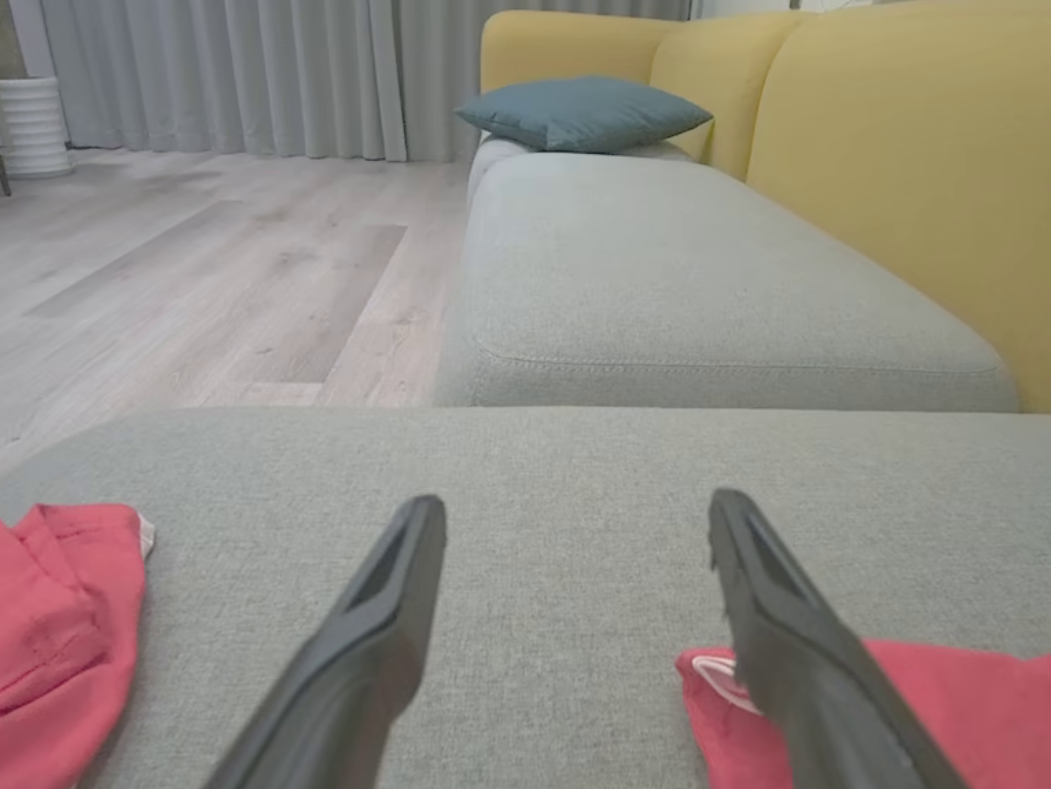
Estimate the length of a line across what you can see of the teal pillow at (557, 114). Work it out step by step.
True span: about 65.4 cm
Edge pixels: (456, 114), (709, 114)
Apparent span = 709 - 456 = 253 px
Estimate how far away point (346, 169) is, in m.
3.14
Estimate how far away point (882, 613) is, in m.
0.27
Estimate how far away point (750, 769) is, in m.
0.20
